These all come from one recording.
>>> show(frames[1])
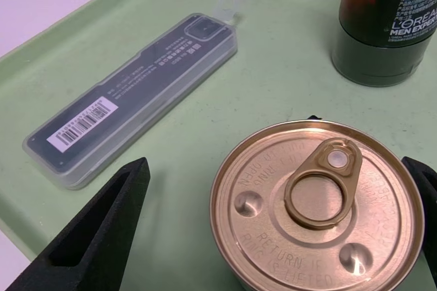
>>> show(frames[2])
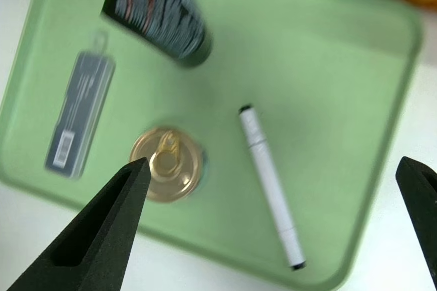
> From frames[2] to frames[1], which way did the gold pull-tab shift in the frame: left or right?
right
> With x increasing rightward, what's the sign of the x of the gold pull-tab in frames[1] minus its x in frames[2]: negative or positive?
positive
